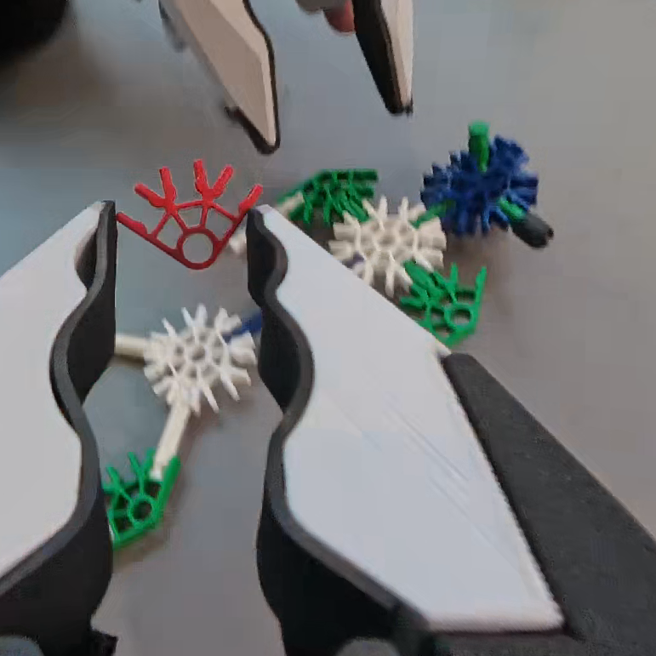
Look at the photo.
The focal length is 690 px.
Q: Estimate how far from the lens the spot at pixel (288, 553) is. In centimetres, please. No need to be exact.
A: Somewhere near 7 centimetres.
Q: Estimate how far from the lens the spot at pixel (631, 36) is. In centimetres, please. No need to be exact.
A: Somewhere near 32 centimetres.
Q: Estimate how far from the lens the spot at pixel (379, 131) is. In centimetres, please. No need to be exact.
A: Somewhere near 29 centimetres.
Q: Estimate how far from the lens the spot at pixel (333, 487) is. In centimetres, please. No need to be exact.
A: Somewhere near 8 centimetres.
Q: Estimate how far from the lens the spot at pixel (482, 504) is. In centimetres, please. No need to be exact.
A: Somewhere near 8 centimetres.
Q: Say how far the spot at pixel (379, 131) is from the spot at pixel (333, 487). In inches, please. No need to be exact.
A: Somewhere around 9 inches.
